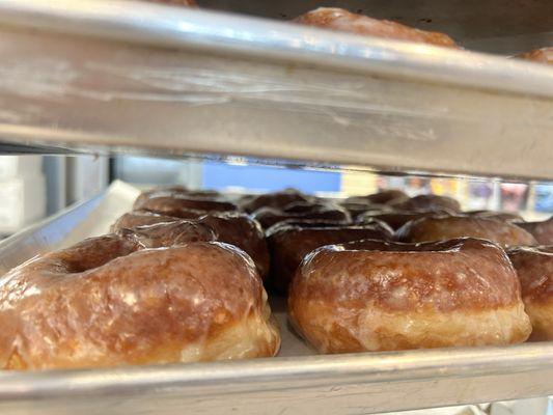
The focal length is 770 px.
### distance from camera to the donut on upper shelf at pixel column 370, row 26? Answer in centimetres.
32.5cm

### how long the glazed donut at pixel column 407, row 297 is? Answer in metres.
0.105m

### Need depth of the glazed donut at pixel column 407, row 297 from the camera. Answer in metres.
0.350m

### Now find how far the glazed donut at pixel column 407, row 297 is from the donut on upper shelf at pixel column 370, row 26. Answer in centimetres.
12.1cm

